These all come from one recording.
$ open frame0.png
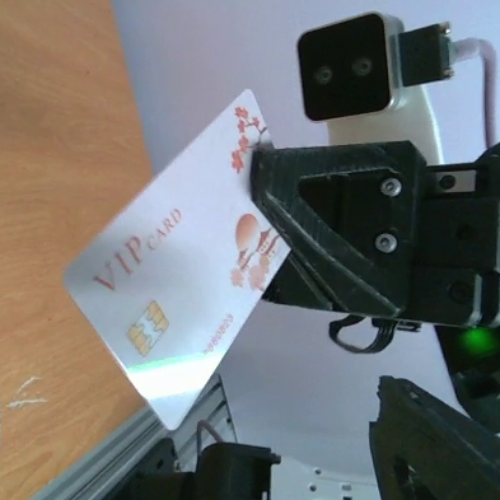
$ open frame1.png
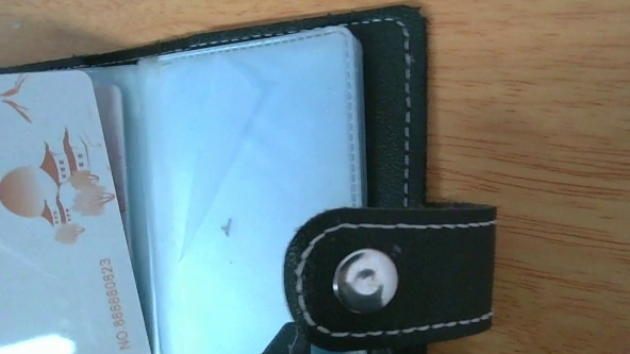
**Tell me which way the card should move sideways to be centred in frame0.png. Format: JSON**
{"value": "right"}

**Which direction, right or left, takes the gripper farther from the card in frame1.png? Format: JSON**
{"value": "right"}

